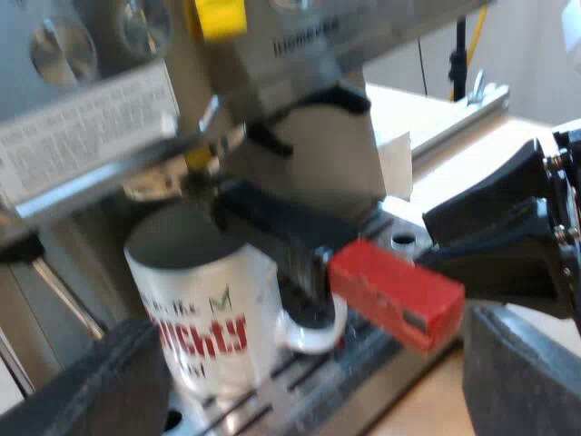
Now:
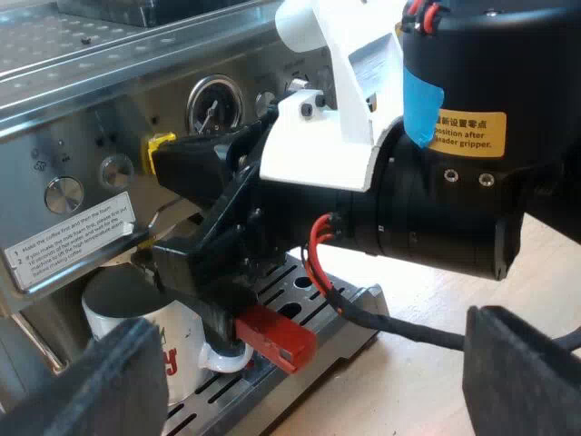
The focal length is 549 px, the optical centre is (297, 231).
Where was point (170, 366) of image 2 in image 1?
[237, 339]
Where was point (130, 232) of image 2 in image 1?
[172, 132]
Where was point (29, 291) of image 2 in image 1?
[18, 210]
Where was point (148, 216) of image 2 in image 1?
[199, 110]
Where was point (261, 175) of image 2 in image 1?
out of view
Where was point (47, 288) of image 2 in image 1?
[46, 207]
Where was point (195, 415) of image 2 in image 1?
[271, 407]
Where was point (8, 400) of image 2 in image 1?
[38, 375]
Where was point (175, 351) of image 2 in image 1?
[244, 319]
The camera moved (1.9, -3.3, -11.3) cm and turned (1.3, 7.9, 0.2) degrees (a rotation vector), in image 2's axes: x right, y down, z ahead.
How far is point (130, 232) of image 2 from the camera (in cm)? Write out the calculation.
Same point in image 1: (172, 132)
Lens distortion: small
Corrected for the turn = (172, 132) rotated by (-1.3, -7.9, -0.2) degrees = (90, 142)
Disparity in y = 142 - 232 = -90 px
Pixels from centre = 142 - 231 = -89 px
Depth = (focal length * move down - pixels from centre * move ahead) / disparity = (549 * (-3.3) - (-89) * (-11.3)) / (-90) = (-1811.7 - 1005.7) / (-90) = -2817.4 / (-90) = 31.3 cm
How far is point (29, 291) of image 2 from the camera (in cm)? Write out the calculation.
Same point in image 1: (18, 210)
Lens distortion: small
Corrected for the turn = (18, 210) rotated by (-1.3, -7.9, -0.2) degrees = (-85, 222)
Disparity in x = -85 - 29 = -114 px
Pixels from centre = -85 - 297 = -382 px
Depth = (focal length * move right - pixels from centre * move ahead) / disparity = (549 * 1.9 - (-382) * (-11.3)) / (-114) = (1043.1 - 4316.6) / (-114) = -3273.5 / (-114) = 28.7 cm
